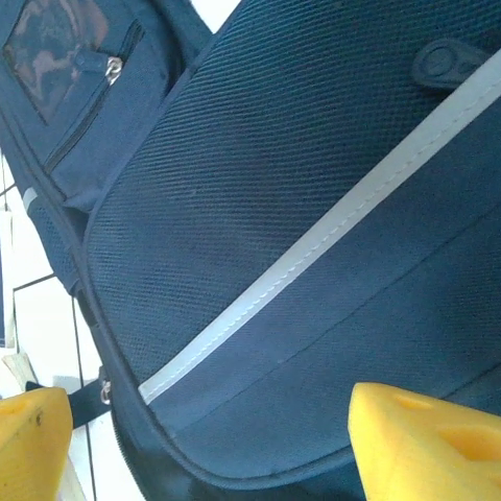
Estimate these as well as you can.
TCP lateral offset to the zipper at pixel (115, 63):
Left 5 cm.
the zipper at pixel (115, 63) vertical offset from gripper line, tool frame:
Up 7 cm.
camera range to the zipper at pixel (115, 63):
22 cm.
